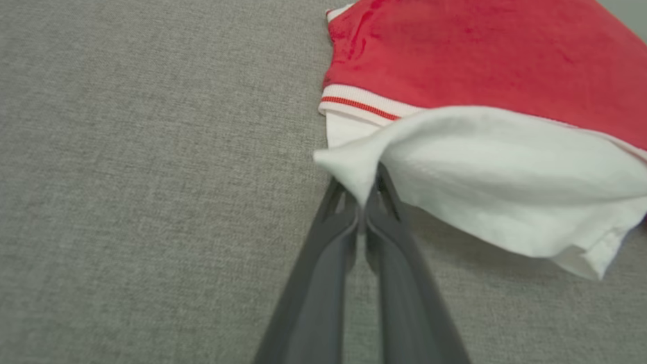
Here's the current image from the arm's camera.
Seen from the camera, of pixel (222, 11) and pixel (123, 305) the further one is pixel (222, 11).
The range from the camera to pixel (128, 303) is 113 mm.
In this image, the depth of pixel (59, 78) is roughly 151 mm.
Between pixel (123, 305) and pixel (495, 32), the distance is 192 mm.
Pixel (1, 86) is at a depth of 145 mm.
The range from the camera to pixel (47, 82) is 149 mm.
From the lens, pixel (495, 32) is about 157 mm away.
